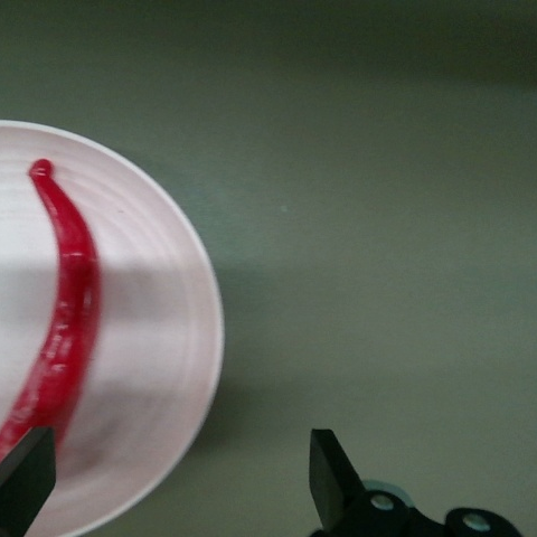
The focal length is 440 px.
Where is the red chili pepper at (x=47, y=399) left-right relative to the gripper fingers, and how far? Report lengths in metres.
Left by 0.07 metres.
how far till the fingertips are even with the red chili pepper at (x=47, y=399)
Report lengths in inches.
2 inches.
